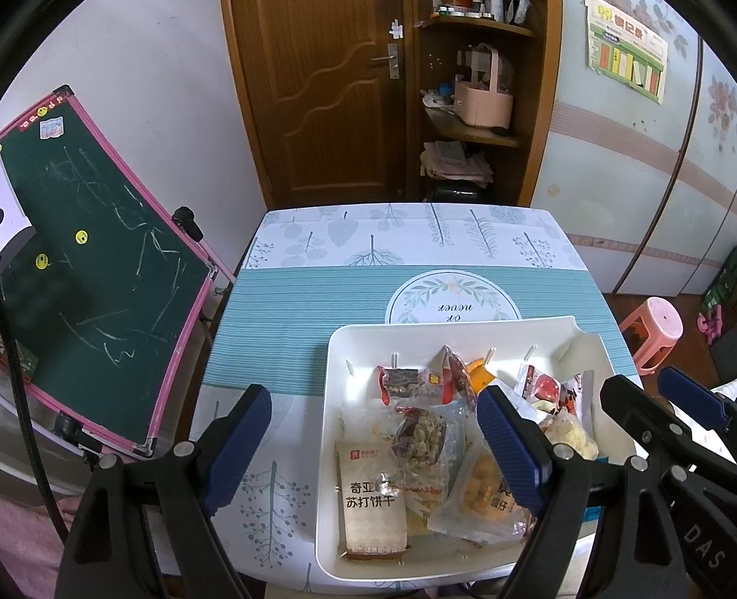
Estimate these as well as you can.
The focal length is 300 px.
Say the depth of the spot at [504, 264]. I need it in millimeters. 477 millimeters
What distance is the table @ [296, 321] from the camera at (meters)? 0.42 meters
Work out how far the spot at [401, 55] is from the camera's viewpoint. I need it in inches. 41 inches
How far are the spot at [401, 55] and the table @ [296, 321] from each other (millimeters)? 1346 millimeters
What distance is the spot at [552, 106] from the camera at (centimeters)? 63 centimeters
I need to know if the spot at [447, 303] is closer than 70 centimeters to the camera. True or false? True
